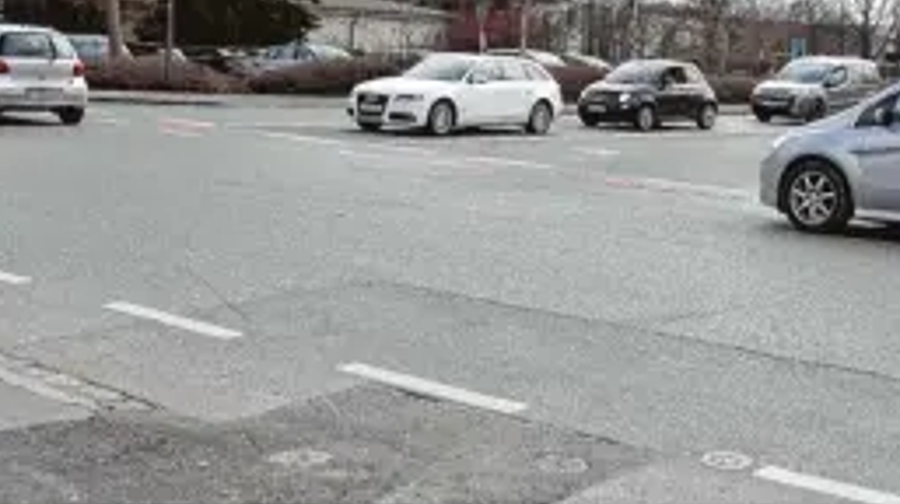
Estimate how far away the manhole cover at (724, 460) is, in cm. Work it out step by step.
Opposite edges: (700, 458), (755, 462)
Physical span ≈ 20.6 cm
Span in pixels = √((755 - 700)² + (462 - 458)²) = 55 px
Focal length ≈ 1490 px
Depth = focal length × physical span / span in pixels = 1490 × 20.6 / 55 = 558.1 cm
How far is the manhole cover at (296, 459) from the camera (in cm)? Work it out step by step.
Opposite edges: (266, 458), (333, 458)
Physical span ≈ 24.4 cm
Span in pixels = 333 - 266 = 67 px
Depth = focal length × physical span / span in pixels = 1490 × 24.4 / 67 = 542.6 cm
